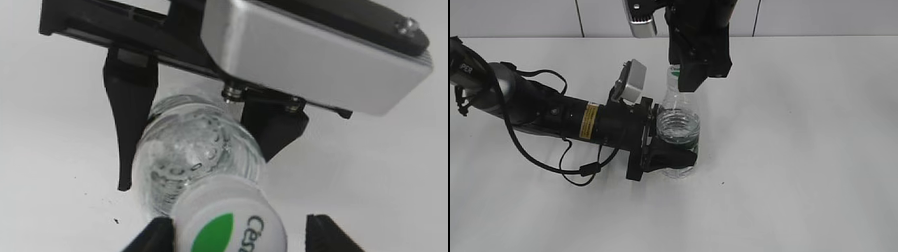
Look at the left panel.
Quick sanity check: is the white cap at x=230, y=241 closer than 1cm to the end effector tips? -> no
